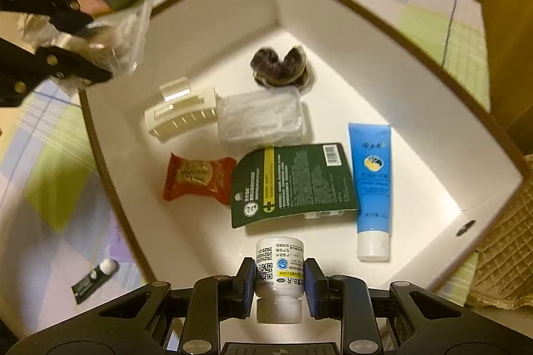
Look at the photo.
Query: Tell me how far it is between the green pack seen at column 275, row 182 and the blue tube seen at column 370, row 141.
Result: Roughly 0.105 m
Query: Jaw opening for the green pack?
Result: Roughly 0.109 m
Query: Depth of the green pack from the viewer?
Result: Roughly 0.252 m
